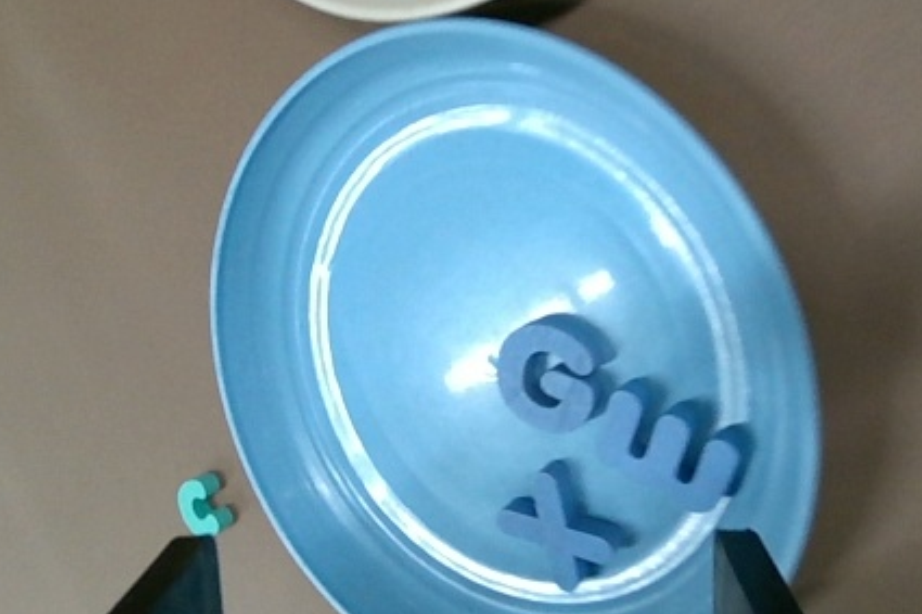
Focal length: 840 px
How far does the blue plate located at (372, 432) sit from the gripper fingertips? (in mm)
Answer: 125 mm
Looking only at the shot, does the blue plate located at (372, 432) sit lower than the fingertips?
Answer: no
